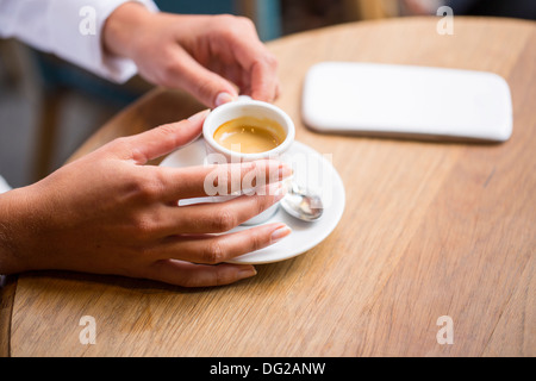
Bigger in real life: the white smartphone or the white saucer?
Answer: white smartphone
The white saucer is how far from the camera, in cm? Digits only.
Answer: 45.0
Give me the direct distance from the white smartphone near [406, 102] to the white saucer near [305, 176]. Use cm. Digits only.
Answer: 10.1
